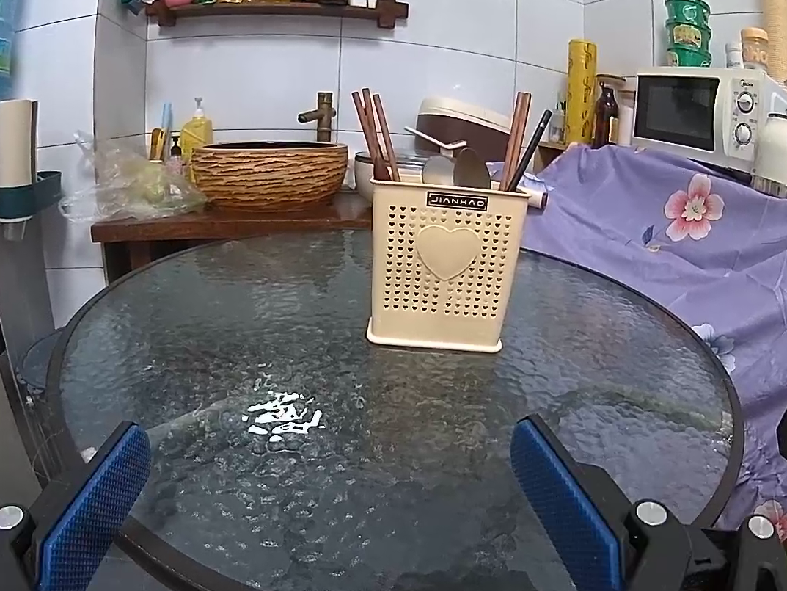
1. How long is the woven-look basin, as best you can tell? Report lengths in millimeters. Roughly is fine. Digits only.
353
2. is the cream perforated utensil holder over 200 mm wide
Nope.
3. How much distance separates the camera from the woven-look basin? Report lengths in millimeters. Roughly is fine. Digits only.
931
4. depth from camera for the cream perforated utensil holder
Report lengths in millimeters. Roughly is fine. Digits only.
385
